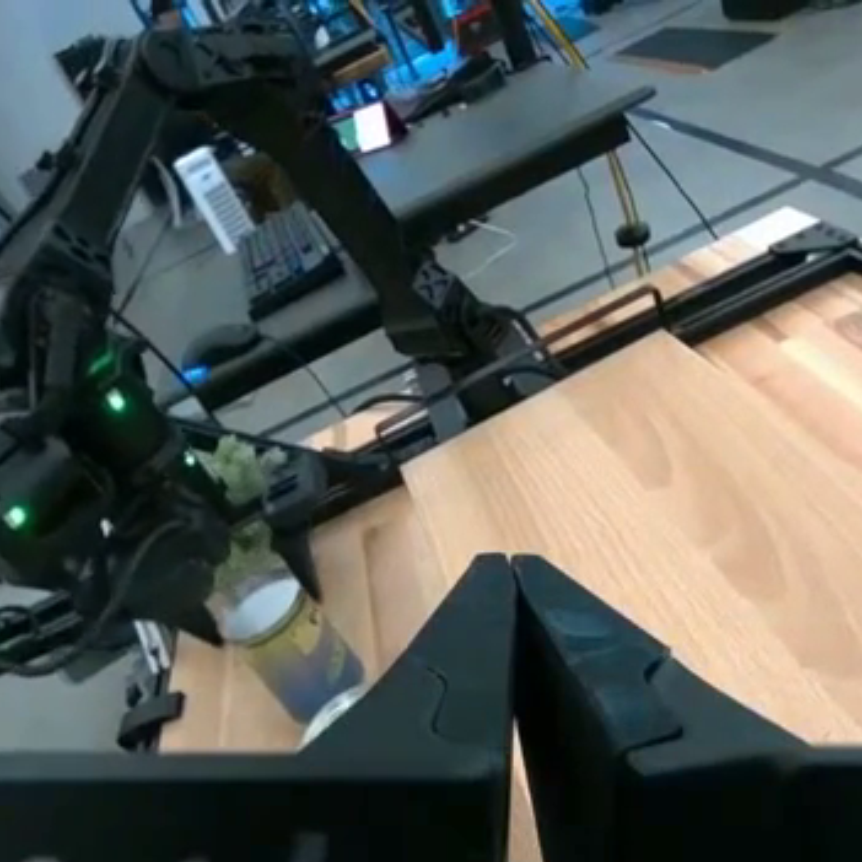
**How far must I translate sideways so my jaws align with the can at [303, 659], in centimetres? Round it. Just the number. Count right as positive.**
-10

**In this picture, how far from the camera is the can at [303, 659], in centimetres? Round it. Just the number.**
52

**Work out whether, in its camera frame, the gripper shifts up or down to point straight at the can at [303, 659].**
down

